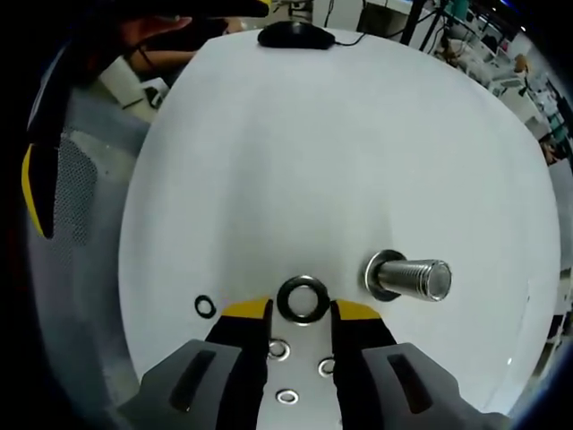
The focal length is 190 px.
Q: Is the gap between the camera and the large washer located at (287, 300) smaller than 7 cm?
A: nope
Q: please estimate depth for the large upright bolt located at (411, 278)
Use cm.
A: Estimated at 7.2 cm.
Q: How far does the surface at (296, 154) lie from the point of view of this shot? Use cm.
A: Roughly 14.5 cm.
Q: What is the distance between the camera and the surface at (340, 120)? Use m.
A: Maybe 0.152 m.
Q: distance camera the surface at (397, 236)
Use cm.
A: I'd estimate 12.9 cm.
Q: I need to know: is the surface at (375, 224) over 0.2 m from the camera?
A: nope
